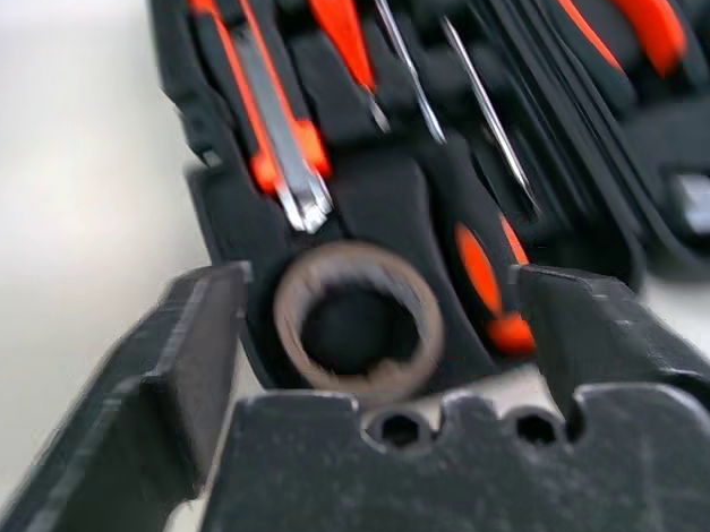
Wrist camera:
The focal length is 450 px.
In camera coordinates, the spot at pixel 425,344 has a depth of 14.5cm.
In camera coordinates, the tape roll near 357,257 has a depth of 15.4cm.
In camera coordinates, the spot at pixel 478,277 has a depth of 15.4cm.
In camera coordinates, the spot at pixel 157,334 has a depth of 6.6cm.
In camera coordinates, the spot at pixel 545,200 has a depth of 17.2cm.
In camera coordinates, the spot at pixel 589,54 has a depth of 17.8cm.
